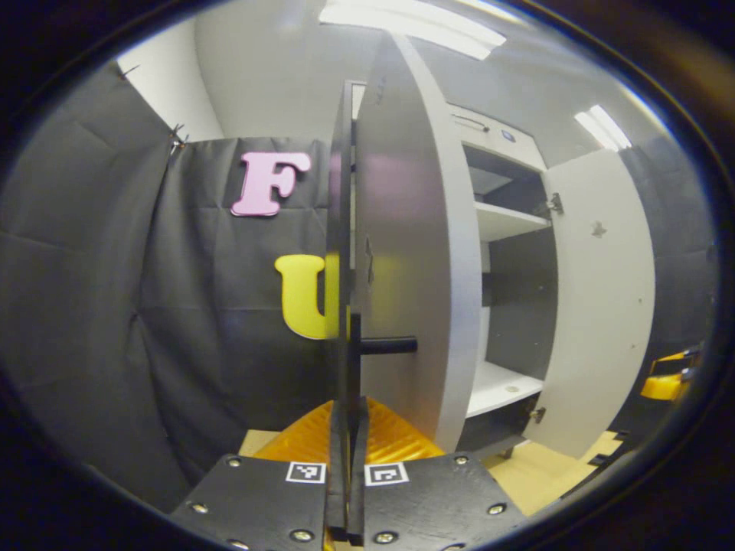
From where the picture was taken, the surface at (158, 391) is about 174 millimetres away.
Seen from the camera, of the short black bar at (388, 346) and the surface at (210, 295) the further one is the surface at (210, 295).
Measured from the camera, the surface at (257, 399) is 223 millimetres away.
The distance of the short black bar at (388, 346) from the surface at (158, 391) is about 286 millimetres.
